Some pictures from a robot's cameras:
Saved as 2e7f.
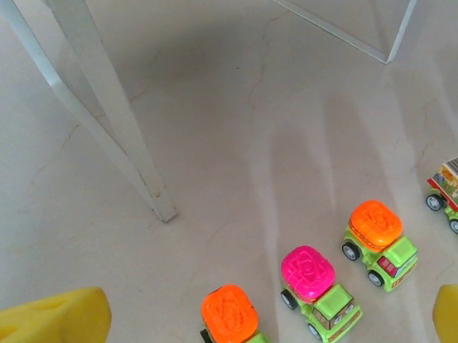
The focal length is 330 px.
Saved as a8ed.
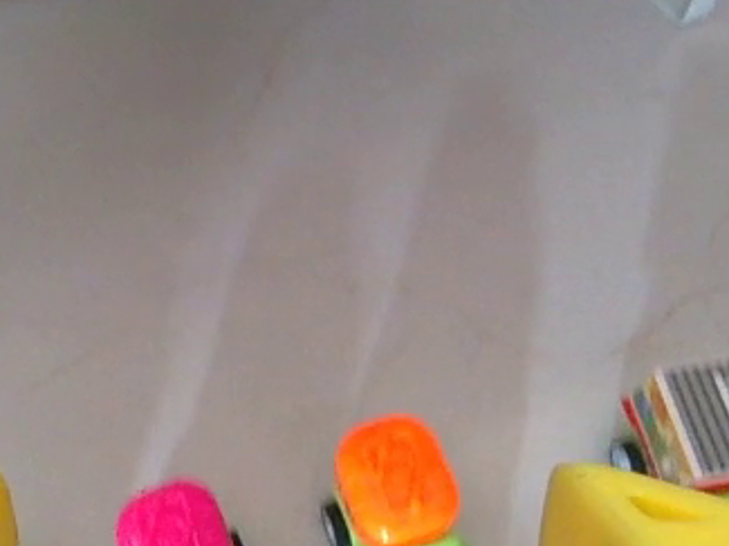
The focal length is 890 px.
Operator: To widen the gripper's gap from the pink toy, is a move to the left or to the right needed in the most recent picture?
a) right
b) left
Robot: a
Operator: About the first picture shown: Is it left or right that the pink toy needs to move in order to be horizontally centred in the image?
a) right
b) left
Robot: b
